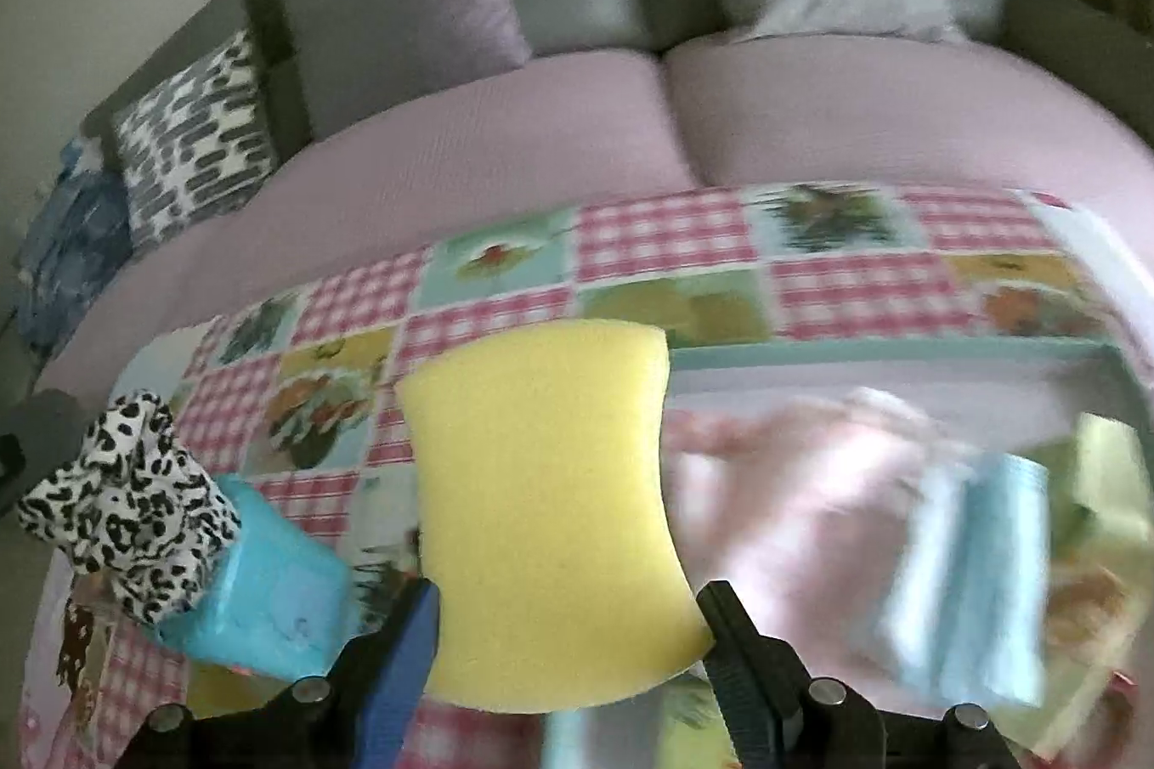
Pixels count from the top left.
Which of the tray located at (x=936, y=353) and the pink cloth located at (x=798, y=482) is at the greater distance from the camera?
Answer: the tray
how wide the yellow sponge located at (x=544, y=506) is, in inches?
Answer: 2.3 in
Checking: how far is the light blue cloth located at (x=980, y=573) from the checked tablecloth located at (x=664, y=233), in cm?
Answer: 28.8 cm
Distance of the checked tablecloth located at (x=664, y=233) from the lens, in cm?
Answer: 33.3 cm
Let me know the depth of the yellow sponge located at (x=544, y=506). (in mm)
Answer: 117 mm
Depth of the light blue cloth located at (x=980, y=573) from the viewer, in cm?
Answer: 12.6 cm
